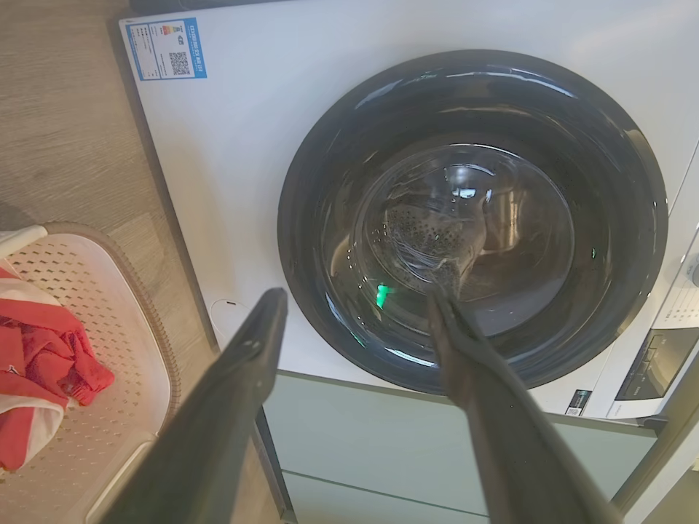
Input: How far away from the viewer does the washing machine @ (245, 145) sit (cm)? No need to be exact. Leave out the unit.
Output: 49
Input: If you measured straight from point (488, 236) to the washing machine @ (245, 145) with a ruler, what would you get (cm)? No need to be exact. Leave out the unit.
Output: 35
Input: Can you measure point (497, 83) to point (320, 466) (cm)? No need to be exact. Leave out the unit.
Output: 95
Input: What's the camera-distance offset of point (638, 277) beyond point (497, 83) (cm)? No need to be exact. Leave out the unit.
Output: 6
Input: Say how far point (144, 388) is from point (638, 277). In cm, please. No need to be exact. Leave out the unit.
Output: 62
